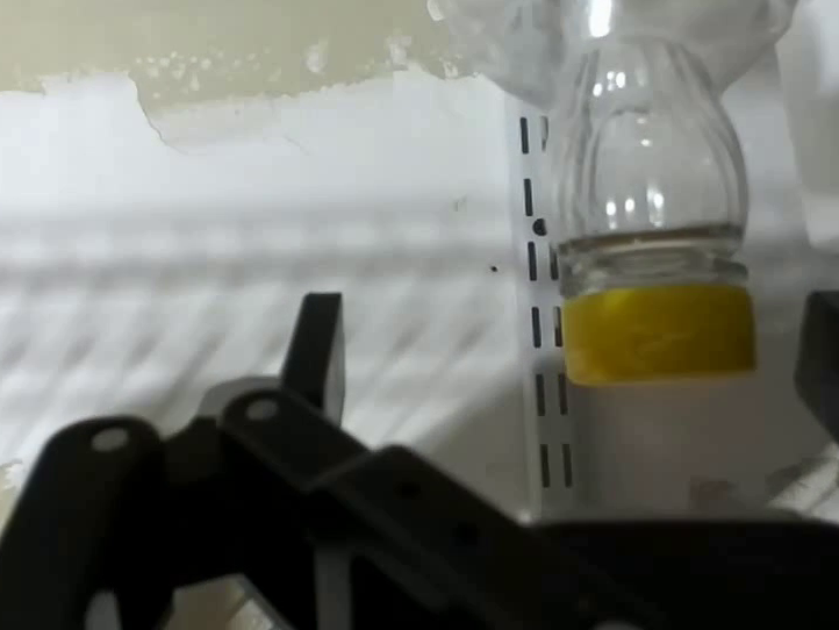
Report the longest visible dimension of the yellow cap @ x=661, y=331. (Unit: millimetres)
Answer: That's around 34 millimetres.
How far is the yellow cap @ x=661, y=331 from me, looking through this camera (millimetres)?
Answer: About 147 millimetres from the camera.
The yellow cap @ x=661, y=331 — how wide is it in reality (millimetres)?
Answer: Looks like 16 millimetres.
